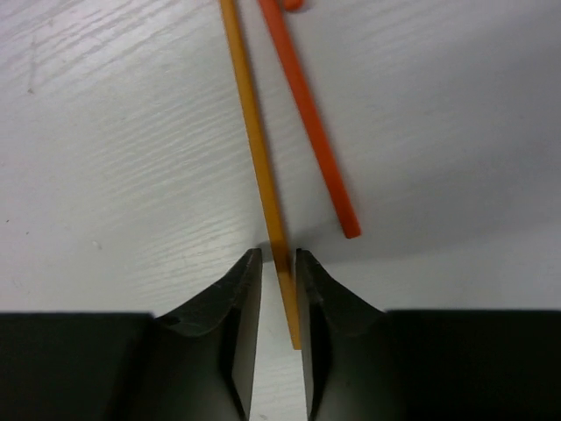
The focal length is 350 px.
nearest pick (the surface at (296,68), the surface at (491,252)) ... the surface at (296,68)
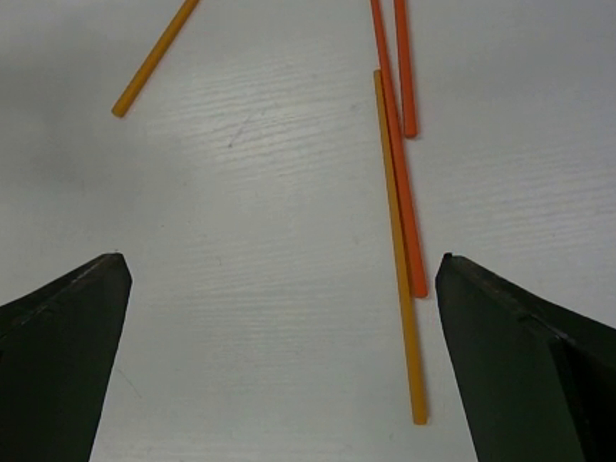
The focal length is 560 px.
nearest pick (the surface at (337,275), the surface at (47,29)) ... the surface at (337,275)
